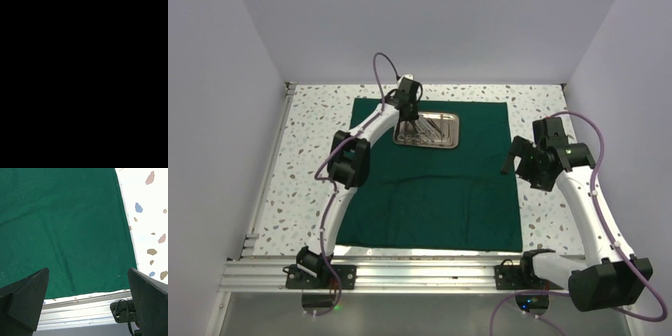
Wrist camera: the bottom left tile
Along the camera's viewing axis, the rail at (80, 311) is 0.41 m out.
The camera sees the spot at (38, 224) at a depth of 0.33 m.
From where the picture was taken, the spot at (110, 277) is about 0.34 m away.
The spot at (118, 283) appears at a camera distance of 0.34 m.
